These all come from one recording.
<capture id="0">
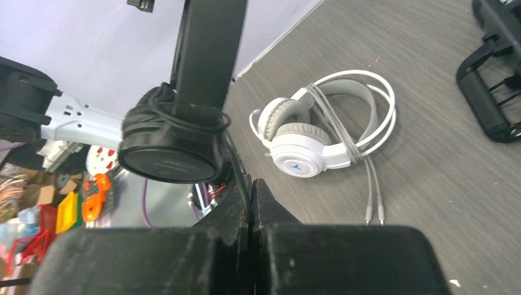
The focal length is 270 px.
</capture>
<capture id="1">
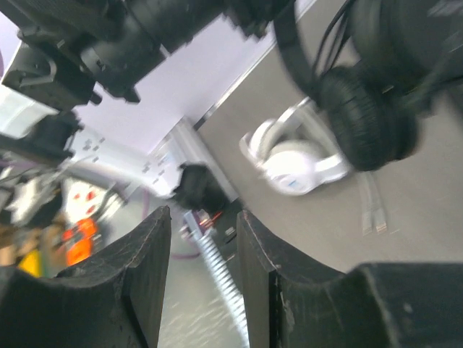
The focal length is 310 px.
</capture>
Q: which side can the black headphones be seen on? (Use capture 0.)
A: left
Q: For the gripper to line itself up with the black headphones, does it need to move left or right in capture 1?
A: right
